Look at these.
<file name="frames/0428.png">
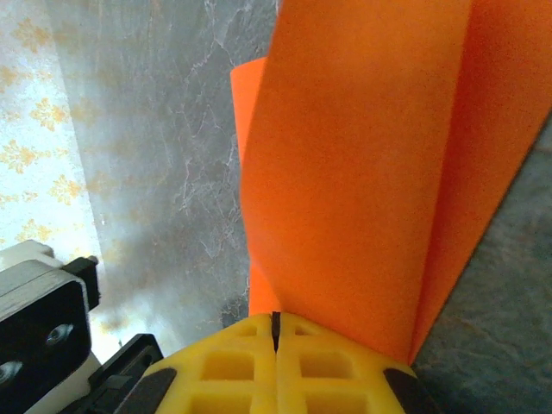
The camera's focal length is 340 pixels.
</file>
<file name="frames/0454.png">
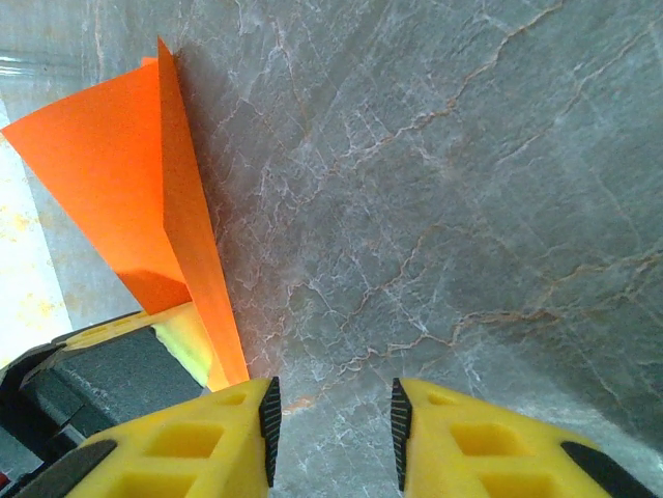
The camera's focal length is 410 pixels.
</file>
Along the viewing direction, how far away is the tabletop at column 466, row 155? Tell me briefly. Maybe 9.9 cm.
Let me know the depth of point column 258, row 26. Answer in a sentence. The depth is 14.4 cm.
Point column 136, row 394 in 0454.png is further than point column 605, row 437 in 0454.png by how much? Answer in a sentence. Point column 136, row 394 in 0454.png is 7.0 cm farther back.
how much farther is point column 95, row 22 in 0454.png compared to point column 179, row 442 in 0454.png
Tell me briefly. Looks like 18.9 cm.
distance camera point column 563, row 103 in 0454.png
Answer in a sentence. The depth is 8.1 cm.
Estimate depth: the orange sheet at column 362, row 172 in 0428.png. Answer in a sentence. I'd say 6.3 cm.
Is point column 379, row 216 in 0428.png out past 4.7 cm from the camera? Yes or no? yes
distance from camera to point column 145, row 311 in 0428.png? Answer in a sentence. The depth is 31.8 cm.
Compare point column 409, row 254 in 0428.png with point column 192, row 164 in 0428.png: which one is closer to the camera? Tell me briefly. Closer: point column 409, row 254 in 0428.png
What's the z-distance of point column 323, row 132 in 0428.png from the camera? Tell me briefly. Looks like 6.8 cm.
